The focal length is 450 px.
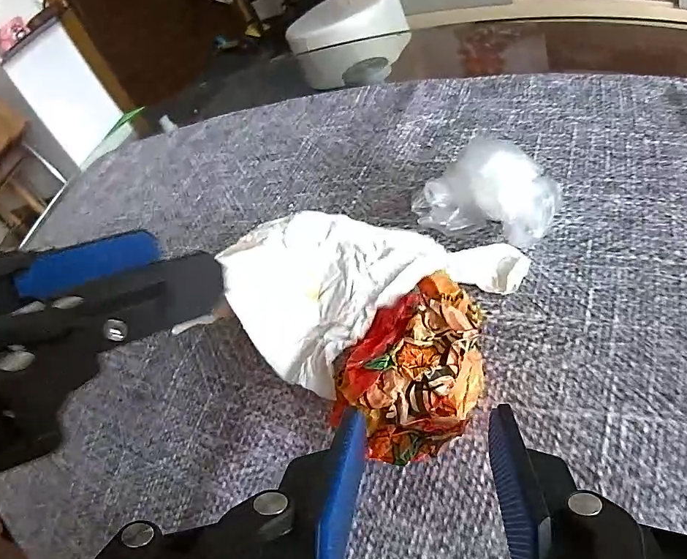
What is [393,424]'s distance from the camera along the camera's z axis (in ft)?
0.413

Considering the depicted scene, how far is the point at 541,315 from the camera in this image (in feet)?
0.515

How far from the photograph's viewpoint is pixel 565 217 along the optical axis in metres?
0.180

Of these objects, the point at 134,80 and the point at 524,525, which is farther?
the point at 134,80

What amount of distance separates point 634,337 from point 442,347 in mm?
74

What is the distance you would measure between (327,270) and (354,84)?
24.0 cm

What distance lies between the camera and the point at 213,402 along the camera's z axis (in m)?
0.198

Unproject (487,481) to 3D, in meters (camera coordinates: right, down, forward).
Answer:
(0.045, 0.065, 0.129)

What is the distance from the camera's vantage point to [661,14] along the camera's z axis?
89.6 centimetres

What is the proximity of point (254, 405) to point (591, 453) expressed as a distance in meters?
0.134

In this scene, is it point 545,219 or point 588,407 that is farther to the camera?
point 545,219

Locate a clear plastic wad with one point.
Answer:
(490, 192)

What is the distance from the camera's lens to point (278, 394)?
7.28 inches

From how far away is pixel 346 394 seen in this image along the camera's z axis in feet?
0.430

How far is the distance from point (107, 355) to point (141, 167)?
0.824ft

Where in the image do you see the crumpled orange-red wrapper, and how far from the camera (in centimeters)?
(417, 371), 12.6 centimeters

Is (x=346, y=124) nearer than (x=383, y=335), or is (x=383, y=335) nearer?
(x=383, y=335)

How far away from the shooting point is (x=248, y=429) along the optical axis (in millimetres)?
180

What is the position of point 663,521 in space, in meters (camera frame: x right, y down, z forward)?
(0.093, 0.073, 0.095)
